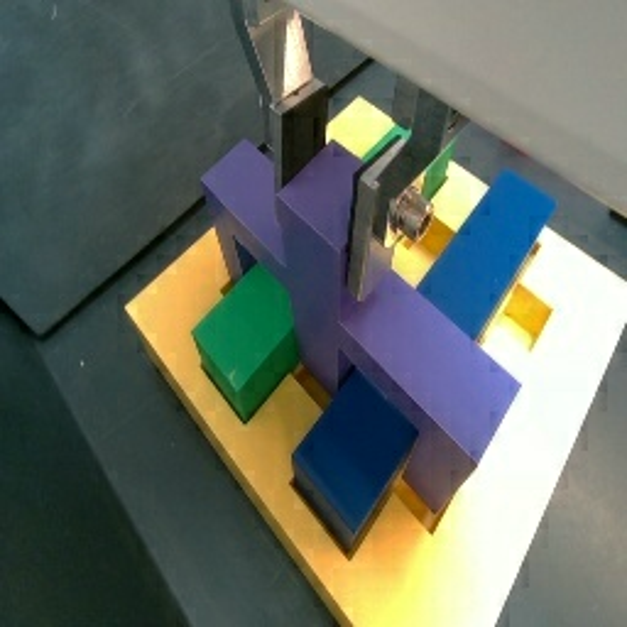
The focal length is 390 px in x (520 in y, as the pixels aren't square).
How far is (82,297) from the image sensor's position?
0.297m

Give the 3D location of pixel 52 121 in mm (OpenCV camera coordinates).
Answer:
(-187, -108, 280)

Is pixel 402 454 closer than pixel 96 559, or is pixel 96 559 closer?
pixel 402 454

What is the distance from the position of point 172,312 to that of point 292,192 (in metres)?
0.128

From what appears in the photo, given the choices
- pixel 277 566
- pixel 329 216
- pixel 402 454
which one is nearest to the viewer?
pixel 329 216

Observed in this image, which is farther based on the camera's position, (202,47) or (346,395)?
(202,47)

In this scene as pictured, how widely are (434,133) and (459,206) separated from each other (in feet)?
0.636

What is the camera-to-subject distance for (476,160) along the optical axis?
14.76 inches

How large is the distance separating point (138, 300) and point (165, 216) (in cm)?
10.5

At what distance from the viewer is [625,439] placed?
254 millimetres

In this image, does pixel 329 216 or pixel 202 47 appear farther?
pixel 202 47

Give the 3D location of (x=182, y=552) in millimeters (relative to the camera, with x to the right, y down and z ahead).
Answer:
(-74, 106, 227)

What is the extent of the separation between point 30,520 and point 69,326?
0.496 feet

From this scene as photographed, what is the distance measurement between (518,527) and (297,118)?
171 mm

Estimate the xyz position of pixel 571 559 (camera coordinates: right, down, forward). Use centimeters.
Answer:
(15.6, 10.7, 22.3)

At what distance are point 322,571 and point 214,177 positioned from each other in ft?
0.495

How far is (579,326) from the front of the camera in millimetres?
228

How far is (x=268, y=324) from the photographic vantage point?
0.198 m

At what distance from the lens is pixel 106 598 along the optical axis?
0.584 ft

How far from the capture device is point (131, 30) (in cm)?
30.4

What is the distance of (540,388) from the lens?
0.212 metres

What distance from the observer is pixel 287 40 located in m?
0.122

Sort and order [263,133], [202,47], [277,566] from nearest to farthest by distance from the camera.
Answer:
1. [277,566]
2. [202,47]
3. [263,133]
